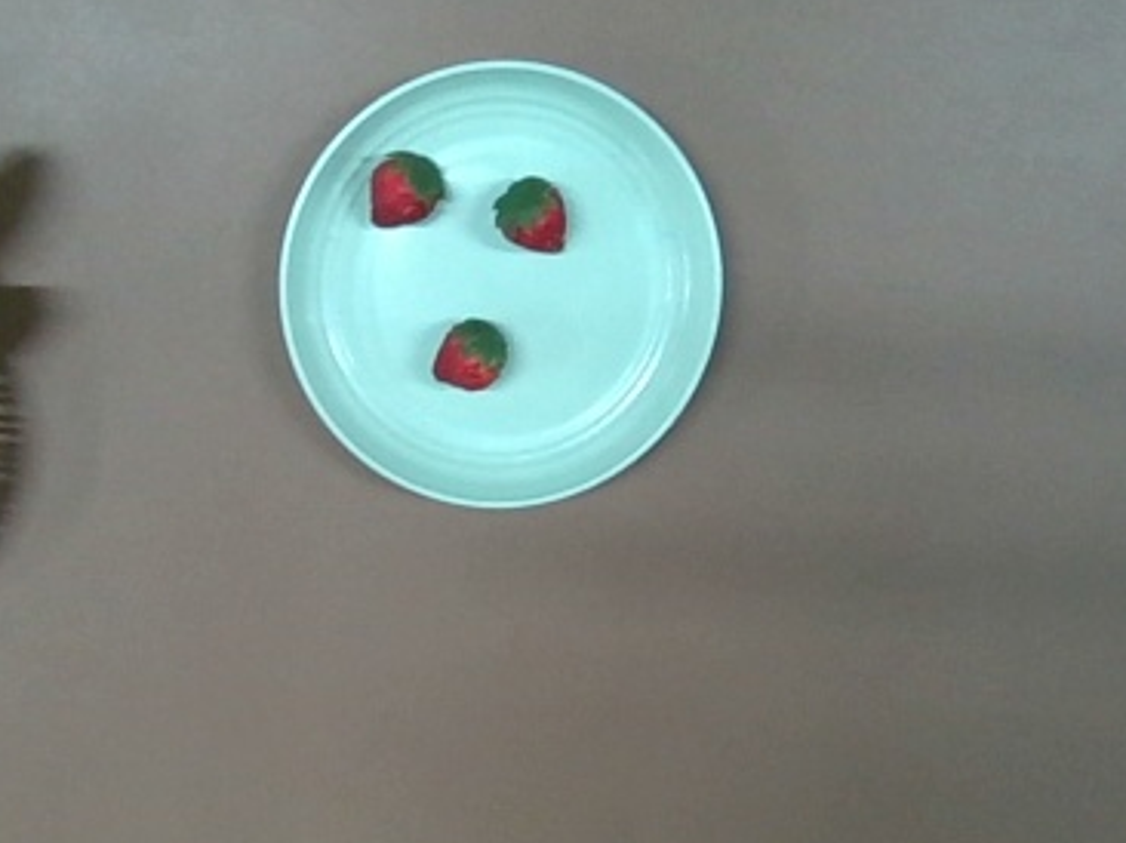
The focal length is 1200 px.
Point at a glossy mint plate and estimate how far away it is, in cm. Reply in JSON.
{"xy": [647, 389], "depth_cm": 56.1}
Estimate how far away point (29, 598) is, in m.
0.620
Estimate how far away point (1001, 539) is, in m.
0.587
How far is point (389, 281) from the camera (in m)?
0.560
